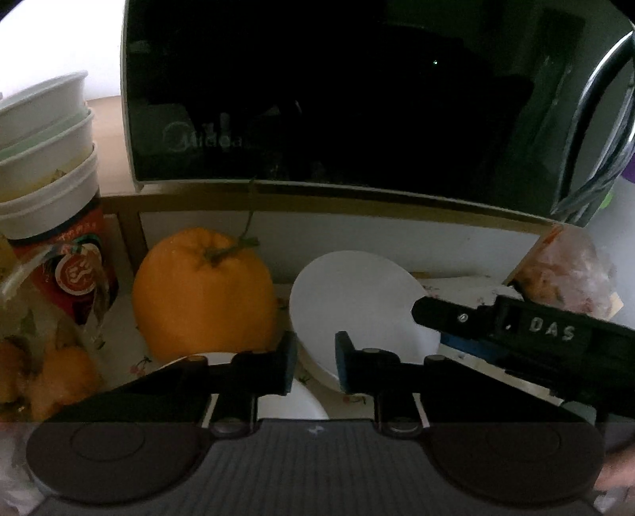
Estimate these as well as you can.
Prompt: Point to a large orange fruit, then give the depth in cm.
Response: column 203, row 290, 15.7 centimetres

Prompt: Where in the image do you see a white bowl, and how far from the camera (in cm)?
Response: column 357, row 302, 20.5 centimetres

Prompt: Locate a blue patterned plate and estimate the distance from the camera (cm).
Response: This photo doesn't show any blue patterned plate.

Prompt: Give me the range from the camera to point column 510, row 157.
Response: That's 19.3 centimetres.

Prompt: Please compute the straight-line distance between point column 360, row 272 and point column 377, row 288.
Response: Around 1.7 centimetres, point to point.

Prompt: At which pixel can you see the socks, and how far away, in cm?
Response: This photo doesn't show any socks.

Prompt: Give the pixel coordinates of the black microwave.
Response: column 337, row 91

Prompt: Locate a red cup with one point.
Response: column 76, row 270

